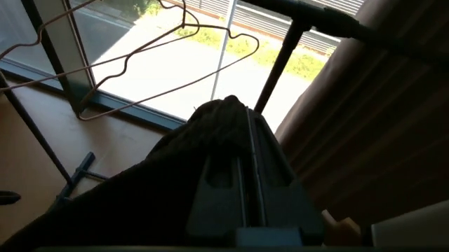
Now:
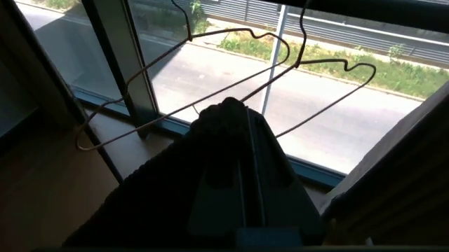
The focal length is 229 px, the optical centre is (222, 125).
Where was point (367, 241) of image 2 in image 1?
hidden
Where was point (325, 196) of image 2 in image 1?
hidden
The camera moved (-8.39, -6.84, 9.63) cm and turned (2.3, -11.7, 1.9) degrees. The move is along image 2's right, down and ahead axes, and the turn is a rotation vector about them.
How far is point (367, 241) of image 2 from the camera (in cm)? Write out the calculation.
Match in image 1: hidden, so can't triangulate
Depth ≈ 103.1 cm
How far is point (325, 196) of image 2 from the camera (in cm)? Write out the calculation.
Match in image 1: hidden, so can't triangulate
Depth ≈ 127.8 cm
